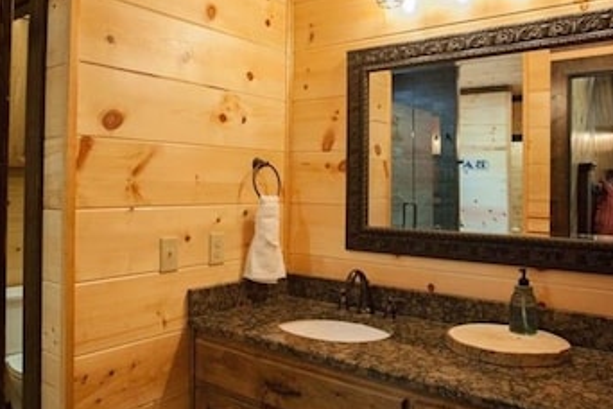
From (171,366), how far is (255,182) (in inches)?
29.7

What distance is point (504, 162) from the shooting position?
5.74ft

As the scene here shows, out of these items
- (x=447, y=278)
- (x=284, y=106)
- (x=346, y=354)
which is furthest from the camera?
(x=284, y=106)

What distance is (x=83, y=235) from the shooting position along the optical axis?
4.91 ft

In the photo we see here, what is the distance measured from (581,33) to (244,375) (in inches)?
58.2

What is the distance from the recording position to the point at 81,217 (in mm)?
1489

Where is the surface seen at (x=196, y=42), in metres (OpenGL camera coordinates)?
(-0.40, 0.58, -1.81)

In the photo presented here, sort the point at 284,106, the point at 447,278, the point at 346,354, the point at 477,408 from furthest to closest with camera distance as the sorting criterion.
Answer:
the point at 284,106 → the point at 447,278 → the point at 346,354 → the point at 477,408

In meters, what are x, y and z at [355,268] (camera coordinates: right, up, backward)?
(0.19, -0.24, -2.06)

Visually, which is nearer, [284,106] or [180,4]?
[180,4]

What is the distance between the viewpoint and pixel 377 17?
1980 millimetres

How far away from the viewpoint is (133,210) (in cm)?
163

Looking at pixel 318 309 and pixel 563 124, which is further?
pixel 318 309

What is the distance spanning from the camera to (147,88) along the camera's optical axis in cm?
166

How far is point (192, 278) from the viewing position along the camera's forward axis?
185 cm

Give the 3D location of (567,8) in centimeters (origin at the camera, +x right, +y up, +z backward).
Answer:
(80, 60, -161)

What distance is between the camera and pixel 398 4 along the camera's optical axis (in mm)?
1894

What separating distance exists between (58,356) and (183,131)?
0.80m

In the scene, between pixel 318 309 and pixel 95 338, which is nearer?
pixel 95 338

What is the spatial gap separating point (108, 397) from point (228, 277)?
59 cm

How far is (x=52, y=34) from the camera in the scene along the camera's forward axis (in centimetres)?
151

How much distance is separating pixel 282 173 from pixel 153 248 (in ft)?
2.33

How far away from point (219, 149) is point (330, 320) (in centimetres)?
74
